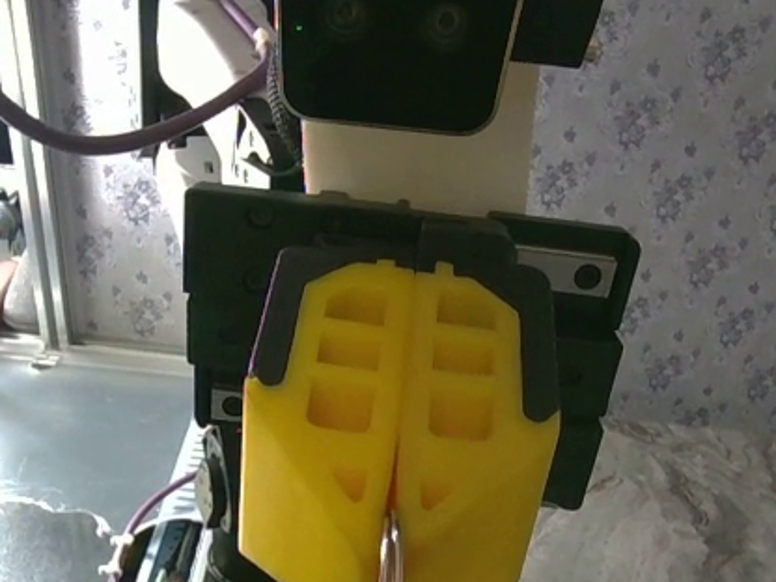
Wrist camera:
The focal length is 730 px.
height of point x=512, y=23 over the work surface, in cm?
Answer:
around 41.4 centimeters
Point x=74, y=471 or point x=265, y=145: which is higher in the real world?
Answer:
point x=265, y=145
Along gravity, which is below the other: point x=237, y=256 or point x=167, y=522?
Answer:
point x=167, y=522
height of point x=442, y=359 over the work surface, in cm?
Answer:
around 36.7 centimeters
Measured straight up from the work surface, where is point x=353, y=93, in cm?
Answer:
around 39.8 centimeters
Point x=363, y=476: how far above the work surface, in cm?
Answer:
around 36.1 centimeters
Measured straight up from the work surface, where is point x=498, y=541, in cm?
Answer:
around 35.1 centimeters
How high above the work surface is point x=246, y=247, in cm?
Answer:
around 36.5 centimeters
